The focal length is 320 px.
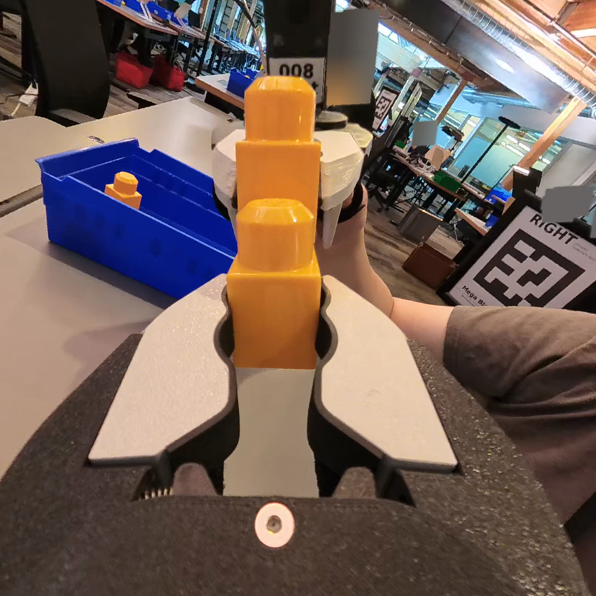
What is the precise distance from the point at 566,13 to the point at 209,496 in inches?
282.55

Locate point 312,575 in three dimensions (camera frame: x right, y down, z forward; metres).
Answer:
(0.002, 0.038, 0.044)

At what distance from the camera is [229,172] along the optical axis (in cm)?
14.6

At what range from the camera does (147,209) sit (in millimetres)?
545

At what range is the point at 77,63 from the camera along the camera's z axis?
1084 millimetres

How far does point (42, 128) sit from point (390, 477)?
823mm

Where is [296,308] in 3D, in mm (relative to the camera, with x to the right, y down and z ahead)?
(-1, 4, 111)

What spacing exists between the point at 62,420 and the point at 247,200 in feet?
0.28

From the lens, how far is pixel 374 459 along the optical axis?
6.5cm

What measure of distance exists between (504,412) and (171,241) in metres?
0.45

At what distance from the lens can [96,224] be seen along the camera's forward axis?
1.181 ft

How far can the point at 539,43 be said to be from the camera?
15.519 feet

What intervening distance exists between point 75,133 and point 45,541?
823 mm

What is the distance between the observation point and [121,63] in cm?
362.5

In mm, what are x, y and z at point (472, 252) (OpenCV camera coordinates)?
(439, -114, 848)

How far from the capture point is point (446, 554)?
0.05 meters

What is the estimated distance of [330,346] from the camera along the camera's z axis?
0.09 meters

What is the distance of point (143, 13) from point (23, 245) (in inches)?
184.57
